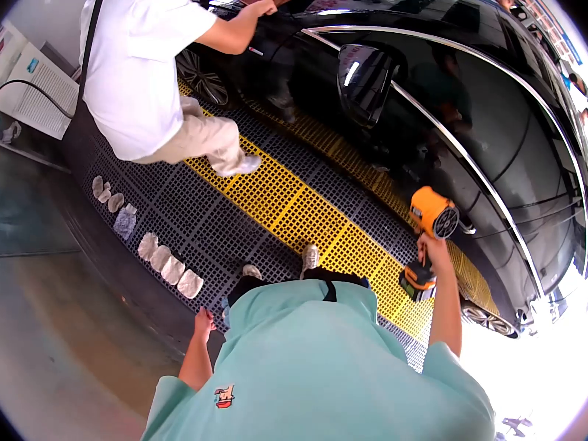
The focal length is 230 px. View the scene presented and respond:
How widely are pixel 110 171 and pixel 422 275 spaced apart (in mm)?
2163

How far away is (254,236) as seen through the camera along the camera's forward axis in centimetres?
150.2

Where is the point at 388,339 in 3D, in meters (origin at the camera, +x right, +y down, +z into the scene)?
(0.175, 0.219, 0.346)

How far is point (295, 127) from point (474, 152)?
118.2 cm

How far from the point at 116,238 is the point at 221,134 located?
1.35m

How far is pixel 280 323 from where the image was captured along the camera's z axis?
35.3 centimetres

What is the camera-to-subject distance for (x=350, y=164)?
1.49 meters

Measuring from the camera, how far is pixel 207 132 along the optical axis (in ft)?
2.69

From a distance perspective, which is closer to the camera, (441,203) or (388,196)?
(441,203)

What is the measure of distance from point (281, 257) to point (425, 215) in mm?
1163

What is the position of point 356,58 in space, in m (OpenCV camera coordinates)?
(0.219, -0.551, 0.602)

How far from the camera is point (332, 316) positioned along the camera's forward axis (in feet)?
1.22

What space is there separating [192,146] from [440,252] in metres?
0.91

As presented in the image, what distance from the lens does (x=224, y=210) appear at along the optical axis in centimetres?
148.4

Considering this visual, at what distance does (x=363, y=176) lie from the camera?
148.0 centimetres

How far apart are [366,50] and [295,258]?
4.272 ft

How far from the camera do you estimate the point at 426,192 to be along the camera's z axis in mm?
487

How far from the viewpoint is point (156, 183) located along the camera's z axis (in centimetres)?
144.2

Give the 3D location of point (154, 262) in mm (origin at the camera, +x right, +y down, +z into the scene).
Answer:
(-1013, 314, 1401)
